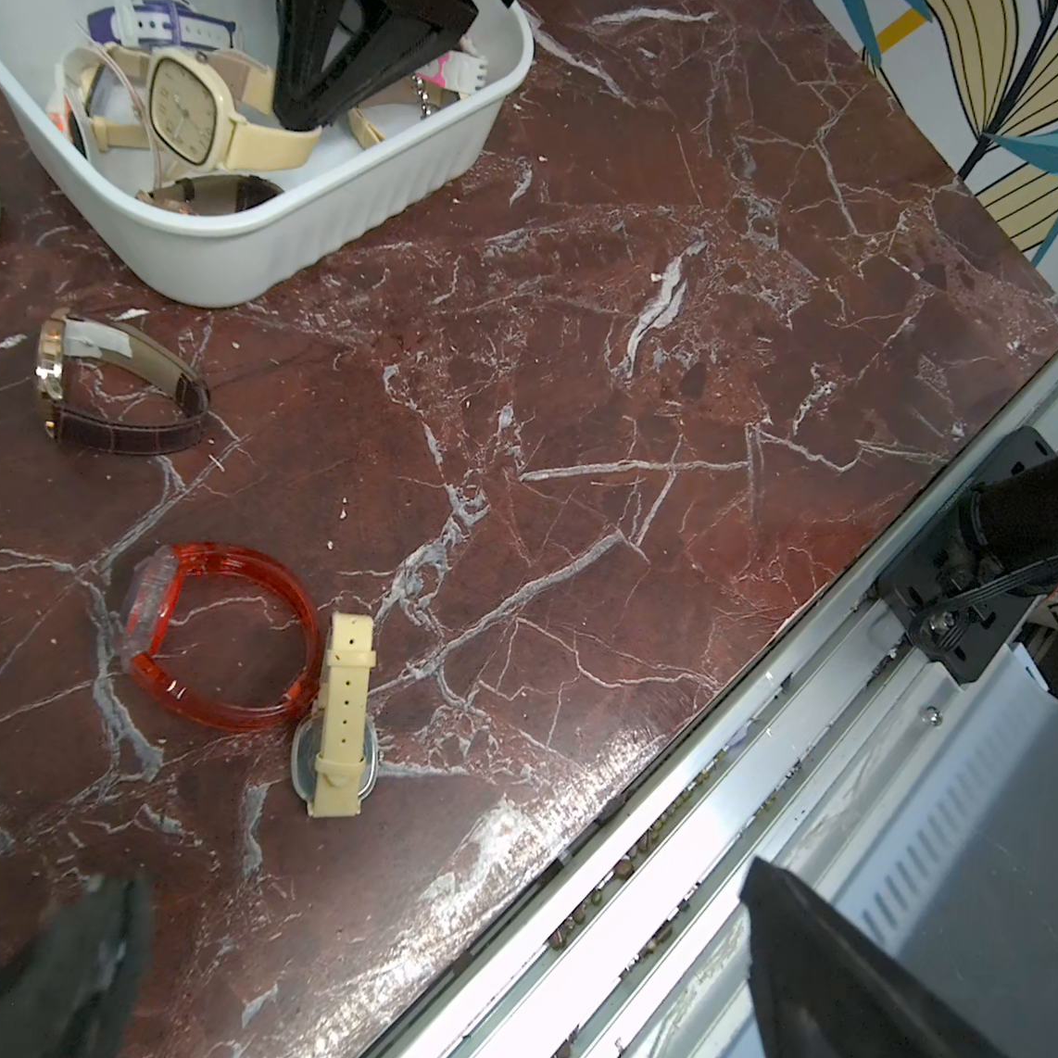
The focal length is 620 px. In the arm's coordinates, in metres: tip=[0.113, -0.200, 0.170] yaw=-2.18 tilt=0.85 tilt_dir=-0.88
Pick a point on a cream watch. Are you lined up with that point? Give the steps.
Cream watch: at (201, 85)
Going straight down, the gripper lands at: (322, 824)
Error right in the image ~ -0.070 m
Error up in the image ~ 0.247 m
Image right, in the arm's axes = (cos(yaw), sin(yaw)) = (cos(-2.18), sin(-2.18)) = (-0.572, -0.820)
Image up, in the arm's axes = (-sin(yaw), cos(yaw)) = (0.820, -0.572)
Move = error right * image right + error up * image up = -0.070 * (-0.572, -0.820) + 0.247 * (0.820, -0.572) = (0.243, -0.084) m
New position = tip + move = (0.113, -0.200) + (0.243, -0.084) = (0.356, -0.284) m
Length of the move = sqrt(0.243**2 + (-0.084)**2) = 0.257 m
Lined up (within 0.02 m)? 0.257 >= 0.02, so no
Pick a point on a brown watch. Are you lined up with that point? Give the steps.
Brown watch: at (177, 386)
Going straight down, the gripper lands at: (322, 824)
Error right in the image ~ -0.075 m
Error up in the image ~ 0.168 m
Image right, in the arm's axes = (cos(yaw), sin(yaw)) = (cos(-2.18), sin(-2.18)) = (-0.572, -0.820)
Image up, in the arm's axes = (-sin(yaw), cos(yaw)) = (0.820, -0.572)
Move = error right * image right + error up * image up = -0.075 * (-0.572, -0.820) + 0.168 * (0.820, -0.572) = (0.181, -0.035) m
New position = tip + move = (0.113, -0.200) + (0.181, -0.035) = (0.294, -0.235) m
Length of the move = sqrt(0.181**2 + (-0.035)**2) = 0.184 m
Lined up (within 0.02 m)? 0.184 >= 0.02, so no
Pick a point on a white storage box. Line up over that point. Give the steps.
White storage box: at (207, 262)
Going straight down, the gripper lands at: (322, 824)
Error right in the image ~ -0.065 m
Error up in the image ~ 0.206 m
Image right, in the arm's axes = (cos(yaw), sin(yaw)) = (cos(-2.18), sin(-2.18)) = (-0.572, -0.820)
Image up, in the arm's axes = (-sin(yaw), cos(yaw)) = (0.820, -0.572)
Move = error right * image right + error up * image up = -0.065 * (-0.572, -0.820) + 0.206 * (0.820, -0.572) = (0.206, -0.065) m
New position = tip + move = (0.113, -0.200) + (0.206, -0.065) = (0.319, -0.265) m
Length of the move = sqrt(0.206**2 + (-0.065)**2) = 0.216 m
Lined up already (within 0.02 m)? 0.216 >= 0.02, so no
